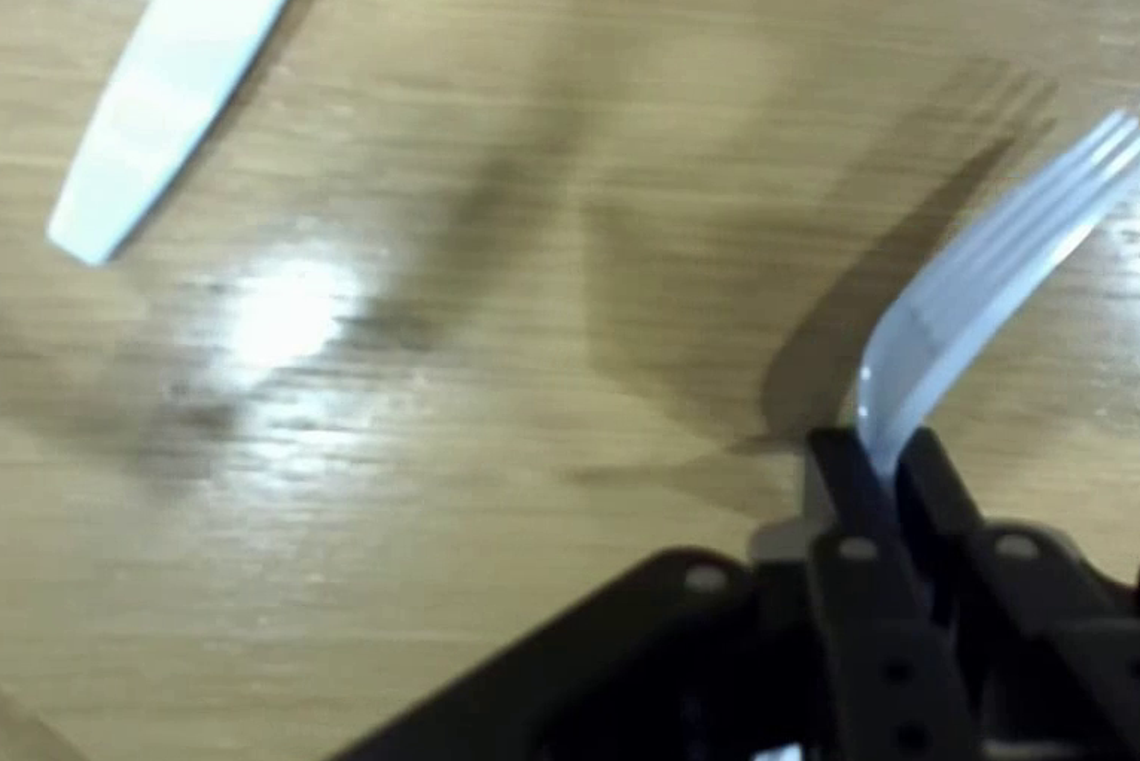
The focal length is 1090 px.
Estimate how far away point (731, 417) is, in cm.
16.3
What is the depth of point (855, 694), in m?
0.094
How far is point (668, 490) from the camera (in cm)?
16.6
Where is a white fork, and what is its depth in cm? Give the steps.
Location: (1009, 247)
Edges: (859, 433), (1120, 112)
Size in the image = √((1120 − 859)² + (433 − 112)²) = 414 px
Actual size ≈ 5.7 cm
Distance from the camera = focal length × actual size / size in the image = 1090 × 5.7 / 414 = 15.0 cm
